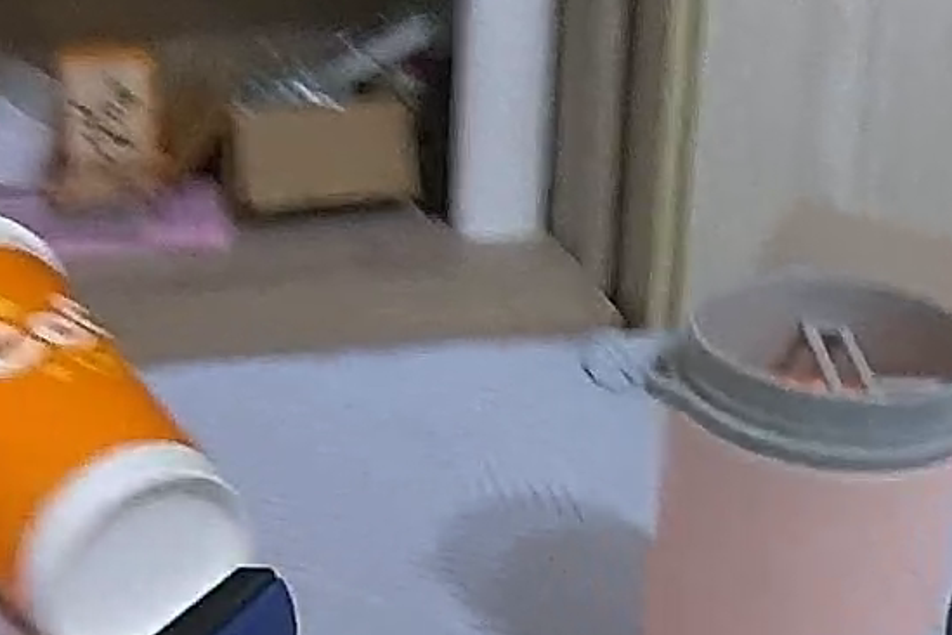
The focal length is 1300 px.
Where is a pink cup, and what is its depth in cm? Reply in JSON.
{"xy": [828, 412], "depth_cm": 21.9}
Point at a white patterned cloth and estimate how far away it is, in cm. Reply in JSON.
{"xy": [451, 505], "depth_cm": 38.8}
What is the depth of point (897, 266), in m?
0.415
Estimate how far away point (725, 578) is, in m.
0.236
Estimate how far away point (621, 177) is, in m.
0.785
